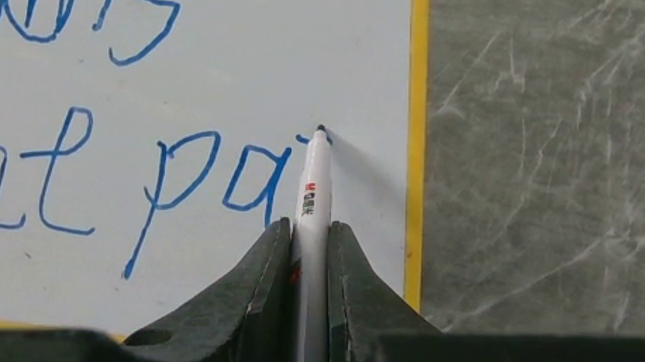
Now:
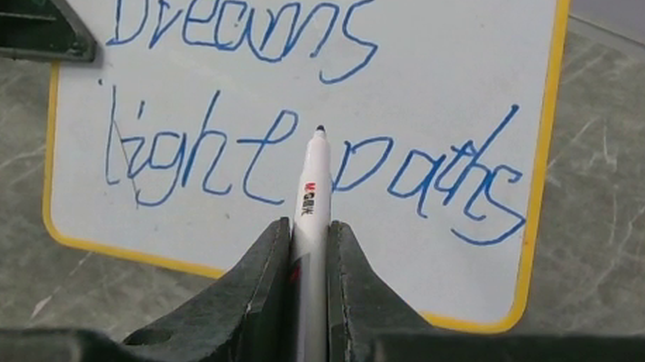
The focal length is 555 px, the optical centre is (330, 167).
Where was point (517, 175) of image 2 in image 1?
moved
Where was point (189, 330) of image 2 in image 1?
on the gripper
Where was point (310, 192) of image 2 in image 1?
moved
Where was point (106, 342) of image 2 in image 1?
on the gripper
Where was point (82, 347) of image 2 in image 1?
on the gripper
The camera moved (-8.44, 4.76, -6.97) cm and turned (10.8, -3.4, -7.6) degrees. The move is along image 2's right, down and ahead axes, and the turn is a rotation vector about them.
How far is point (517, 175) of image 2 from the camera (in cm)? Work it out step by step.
Same point in image 1: it moved, so can't triangulate
Estimated depth ~ 27.0 cm
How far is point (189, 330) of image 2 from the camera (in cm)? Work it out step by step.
Same point in image 1: it moves with the camera, so can't triangulate
Estimated depth ~ 8.0 cm
